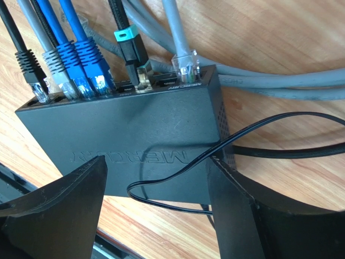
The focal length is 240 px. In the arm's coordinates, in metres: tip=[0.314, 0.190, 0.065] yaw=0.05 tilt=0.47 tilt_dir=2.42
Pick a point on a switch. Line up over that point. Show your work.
Switch: pixel (144, 129)
Spot straight below the gripper: (161, 150)
Gap right in the image ≈ -0.011 m
Gap up in the image ≈ 0.015 m
Image right, in the arm's axes = (cos(yaw), sin(yaw)) = (cos(0.05), sin(0.05)) = (0.999, 0.050)
Image up, in the arm's axes = (-sin(yaw), cos(yaw)) = (-0.050, 0.999)
Move = gap right × image right + gap up × image up = -0.011 × (0.999, 0.050) + 0.015 × (-0.050, 0.999) = (-0.012, 0.014) m
New position = tip + move = (0.314, 0.190) + (-0.012, 0.014) = (0.302, 0.204) m
Length of the move = √((-0.012)² + 0.014²) = 0.018 m
Lined up already (within 0.02 m)? 0.018 < 0.02, so yes
